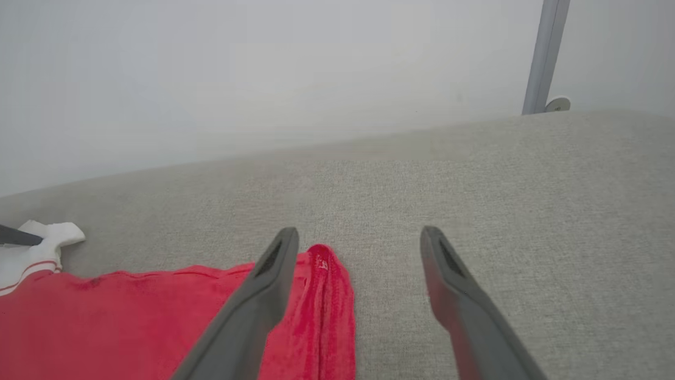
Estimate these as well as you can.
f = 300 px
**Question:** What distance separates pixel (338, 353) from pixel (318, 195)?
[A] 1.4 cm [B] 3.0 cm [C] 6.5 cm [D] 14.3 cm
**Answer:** D

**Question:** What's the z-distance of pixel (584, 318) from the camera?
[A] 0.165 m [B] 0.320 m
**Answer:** A

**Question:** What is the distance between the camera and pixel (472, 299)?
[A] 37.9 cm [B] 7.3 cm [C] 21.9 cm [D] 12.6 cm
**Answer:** B

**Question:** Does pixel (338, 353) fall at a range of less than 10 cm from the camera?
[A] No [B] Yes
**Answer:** A

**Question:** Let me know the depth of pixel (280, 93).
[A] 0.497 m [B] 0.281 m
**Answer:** A

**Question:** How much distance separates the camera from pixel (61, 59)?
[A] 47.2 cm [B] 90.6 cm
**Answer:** A

